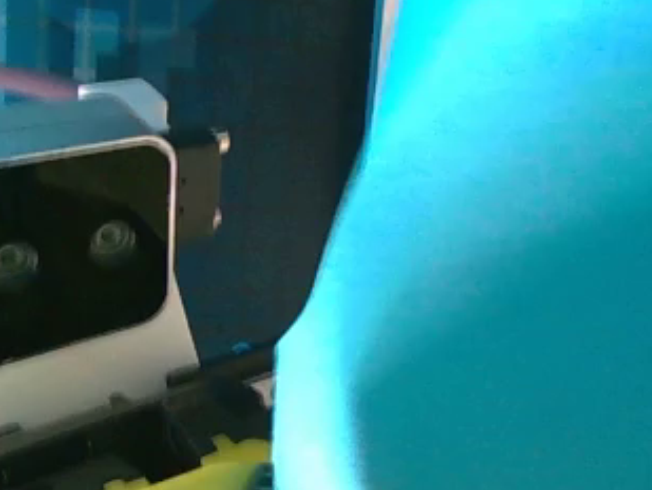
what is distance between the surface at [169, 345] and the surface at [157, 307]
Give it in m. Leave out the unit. 0.010
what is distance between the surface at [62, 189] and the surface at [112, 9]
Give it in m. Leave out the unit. 0.565
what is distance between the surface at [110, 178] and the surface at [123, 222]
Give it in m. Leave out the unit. 0.010
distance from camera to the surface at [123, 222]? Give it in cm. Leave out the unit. 15.7
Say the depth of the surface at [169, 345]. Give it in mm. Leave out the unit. 177
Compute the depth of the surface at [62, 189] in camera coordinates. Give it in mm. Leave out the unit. 147
